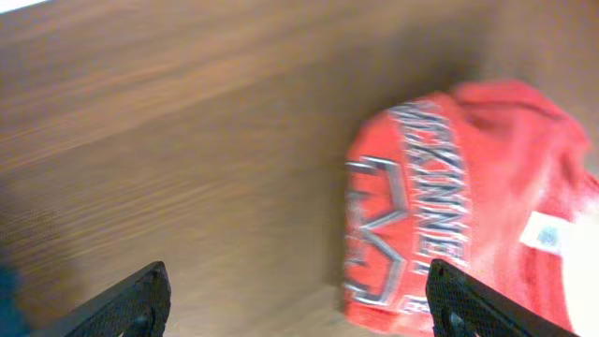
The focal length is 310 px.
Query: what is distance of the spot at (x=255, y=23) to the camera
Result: It's about 32.5 cm away.
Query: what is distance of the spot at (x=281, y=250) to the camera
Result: It's about 31.9 cm away.
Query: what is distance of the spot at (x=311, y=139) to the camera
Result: It's about 32.7 cm away.
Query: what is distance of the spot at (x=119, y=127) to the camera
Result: It's about 30.4 cm away.
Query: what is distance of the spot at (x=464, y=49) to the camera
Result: It's about 35.4 cm away.
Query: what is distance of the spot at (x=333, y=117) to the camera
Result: It's about 33.1 cm away.
